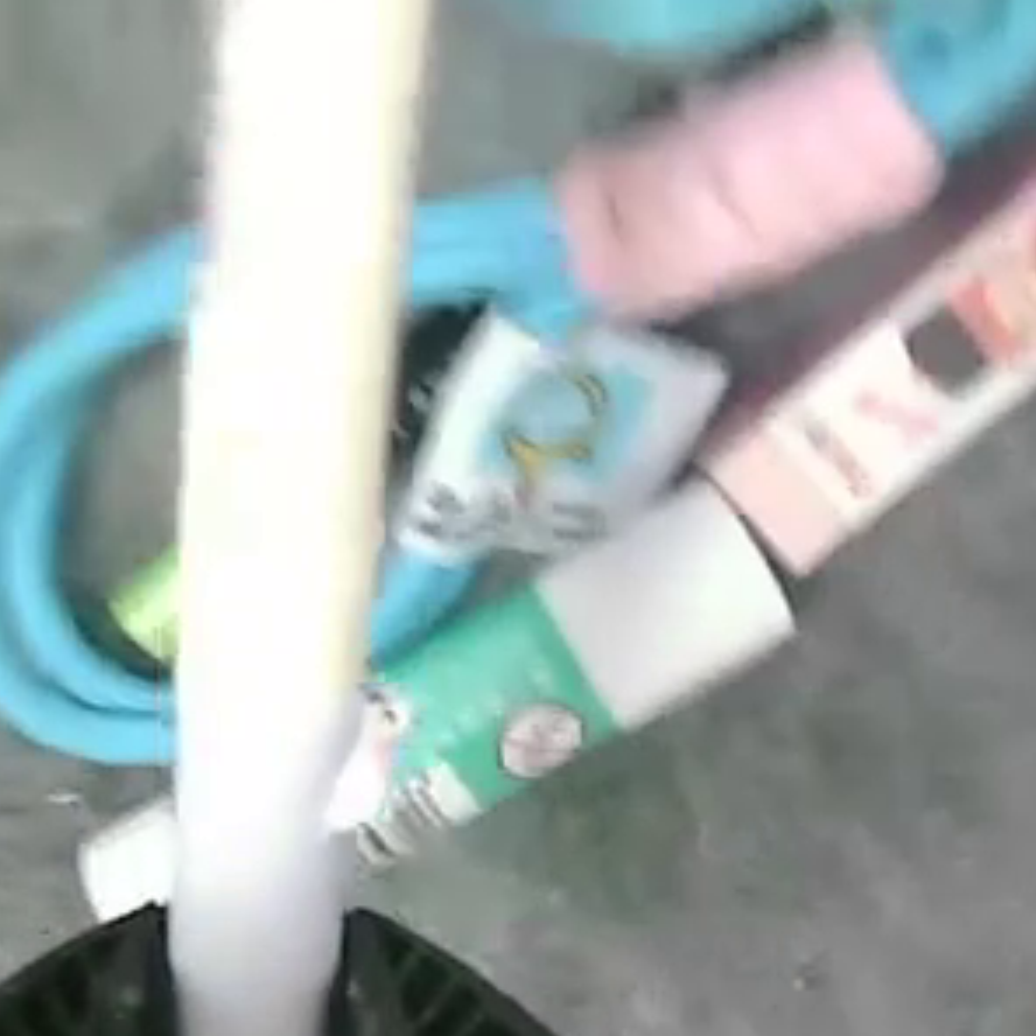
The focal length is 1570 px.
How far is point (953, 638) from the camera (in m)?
0.19
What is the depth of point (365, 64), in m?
0.09
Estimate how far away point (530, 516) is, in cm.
17.7
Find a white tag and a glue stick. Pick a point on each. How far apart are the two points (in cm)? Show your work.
White tag: at (551, 446), depth ~ 17.3 cm
Glue stick: at (666, 607), depth ~ 16.7 cm
Gap across the image ~ 2.1 cm
Depth gap = 17.3 - 16.7 = 0.6 cm
Total distance = sqrt(gap across the image**2 + depth gap**2) = sqrt(2.1**2 + 0.6**2) = 2.2 cm
